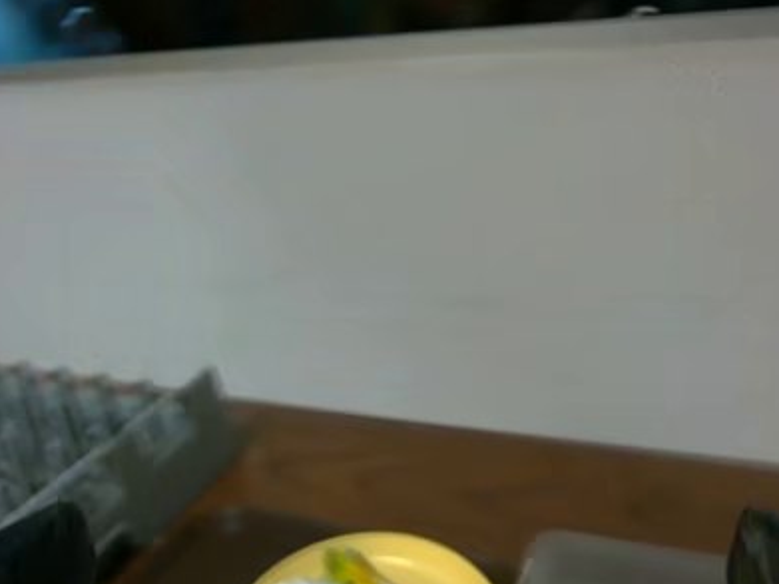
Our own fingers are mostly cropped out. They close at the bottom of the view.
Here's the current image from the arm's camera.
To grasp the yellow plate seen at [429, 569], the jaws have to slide right.
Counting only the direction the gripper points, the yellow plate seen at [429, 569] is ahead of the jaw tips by 288 mm.
